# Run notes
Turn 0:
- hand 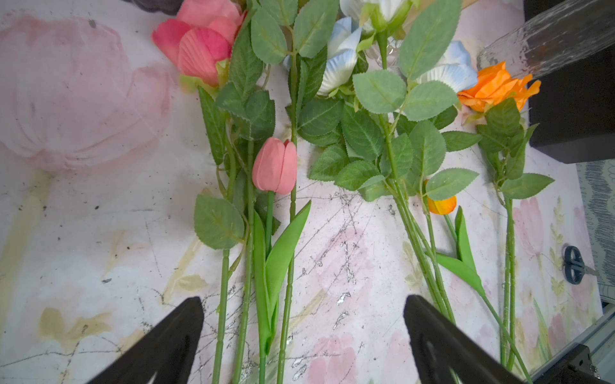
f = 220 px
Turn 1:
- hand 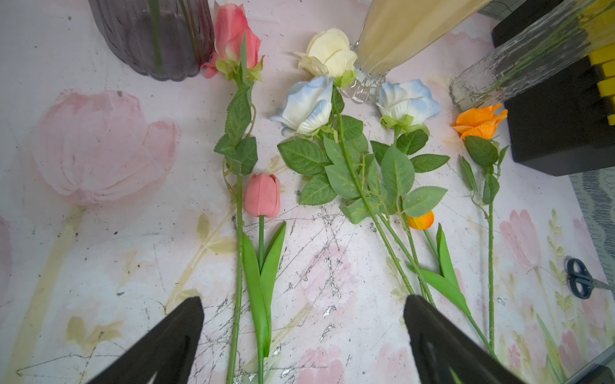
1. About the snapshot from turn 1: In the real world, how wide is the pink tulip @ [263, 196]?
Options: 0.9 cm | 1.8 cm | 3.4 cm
3.4 cm
